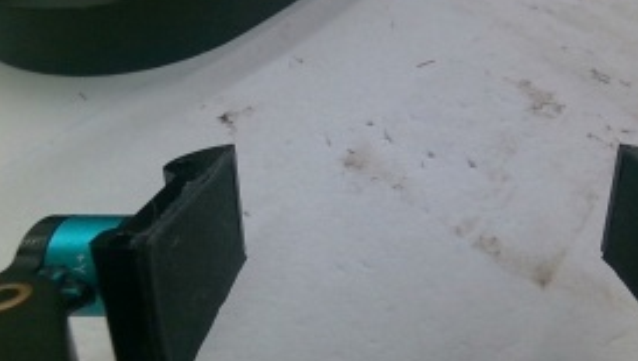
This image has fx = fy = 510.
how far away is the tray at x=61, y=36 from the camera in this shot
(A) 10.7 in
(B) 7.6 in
B
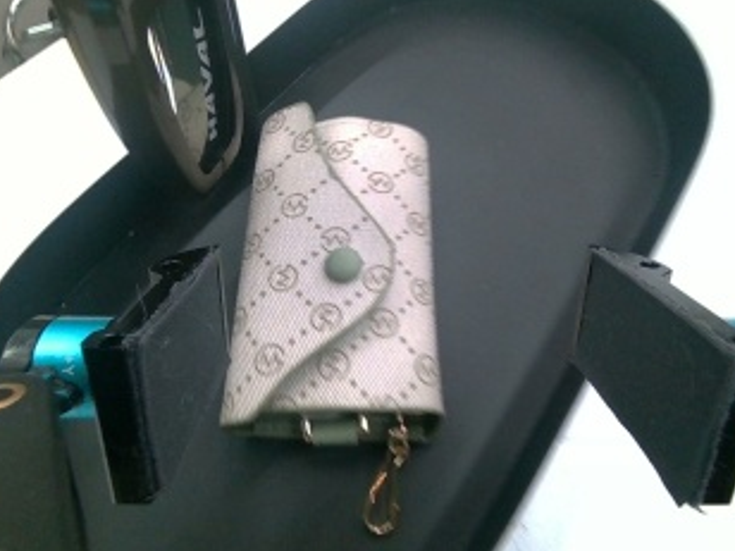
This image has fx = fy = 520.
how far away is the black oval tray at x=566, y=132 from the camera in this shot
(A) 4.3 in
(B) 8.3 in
B
